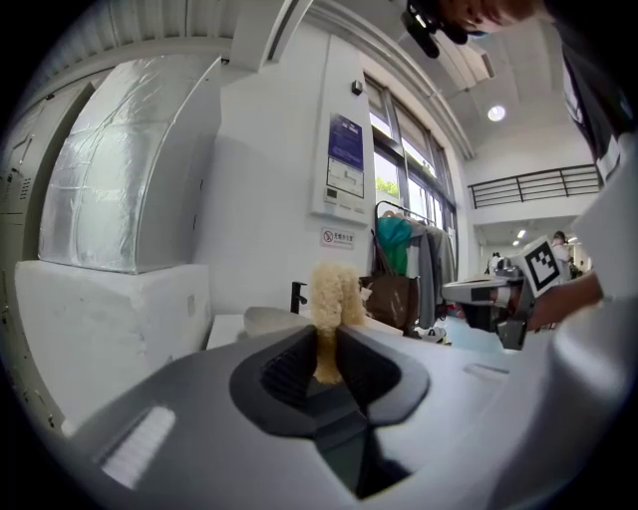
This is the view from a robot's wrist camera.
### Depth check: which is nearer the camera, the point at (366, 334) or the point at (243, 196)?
the point at (366, 334)

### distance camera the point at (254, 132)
65.4 cm

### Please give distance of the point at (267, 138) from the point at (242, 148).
15.7 cm

